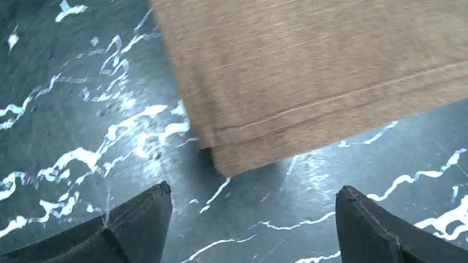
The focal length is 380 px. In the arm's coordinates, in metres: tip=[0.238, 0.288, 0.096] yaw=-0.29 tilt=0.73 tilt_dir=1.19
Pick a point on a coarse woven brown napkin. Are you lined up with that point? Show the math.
Coarse woven brown napkin: pixel (335, 32)
Spot straight below the gripper: (244, 163)
Error right in the image ≈ 0.051 m
Error up in the image ≈ 0.073 m
Image right, in the arm's axes = (cos(yaw), sin(yaw)) = (cos(-0.29), sin(-0.29)) = (0.958, -0.286)
Image up, in the arm's axes = (-sin(yaw), cos(yaw)) = (0.286, 0.958)
Move = error right × image right + error up × image up = 0.051 × (0.958, -0.286) + 0.073 × (0.286, 0.958) = (0.070, 0.055) m
Goal = tip + move = (0.238, 0.288) + (0.070, 0.055) = (0.308, 0.343) m
Distance to move = √(0.070² + 0.055²) = 0.089 m
Lined up (within 0.02 m)? 0.089 ≥ 0.02, so no
